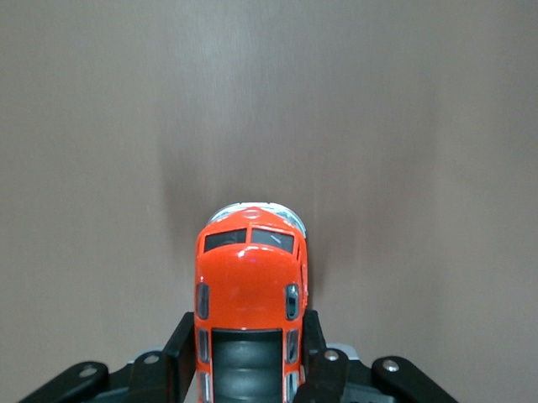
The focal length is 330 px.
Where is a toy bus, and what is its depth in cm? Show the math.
Location: (250, 279)
Opposite edges: (195, 302), (306, 302)
Size in the image = 306 - 195 = 111 px
Actual size: about 4.4 cm
Depth = focal length * actual size / size in the image = 330 * 4.4 / 111 = 13.1 cm
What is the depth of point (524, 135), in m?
0.165
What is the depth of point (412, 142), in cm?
16.6
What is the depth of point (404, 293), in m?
0.174
